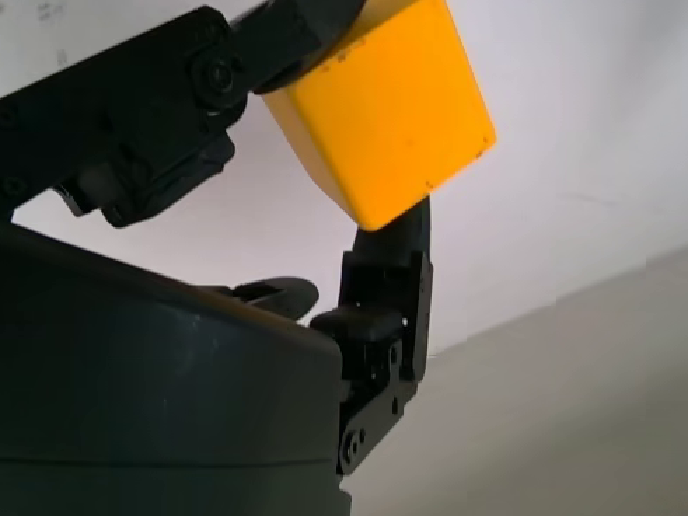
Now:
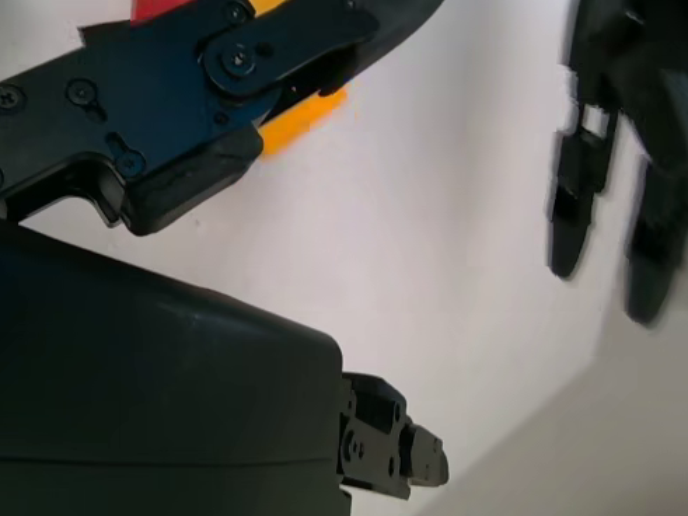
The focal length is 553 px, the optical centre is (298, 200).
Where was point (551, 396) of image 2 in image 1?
[677, 255]
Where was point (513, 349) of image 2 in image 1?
[654, 199]
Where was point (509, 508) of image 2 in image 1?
[595, 345]
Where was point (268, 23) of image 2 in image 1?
on the gripper
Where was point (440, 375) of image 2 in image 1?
[567, 208]
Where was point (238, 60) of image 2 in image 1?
moved
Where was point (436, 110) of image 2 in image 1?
out of view
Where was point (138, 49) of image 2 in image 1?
on the gripper
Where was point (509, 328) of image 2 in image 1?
[658, 176]
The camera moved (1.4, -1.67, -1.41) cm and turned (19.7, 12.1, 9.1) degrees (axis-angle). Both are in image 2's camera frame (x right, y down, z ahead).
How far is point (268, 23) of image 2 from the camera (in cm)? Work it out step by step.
Match in image 1: it moves with the camera, so can't triangulate
Depth by eye ≈ 9.2 cm
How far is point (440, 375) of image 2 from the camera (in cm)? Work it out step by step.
Match in image 1: (567, 208)
Lens distortion: small
Corrected for the turn = (567, 208) rotated by (-19.7, -12.1, -9.1) degrees = (457, 364)
Shift in x = 457 - 440 = 17 px
Pixels from centre = 457 - 298 = 159 px
Depth = (focal length × move right - pixels from centre × move ahead) / shift = (553 × 1.4 - 159 × (-1.41)) / 17 = (774.2 - (-224.19)) / 17 = 998.39 / 17 = 58.7 cm
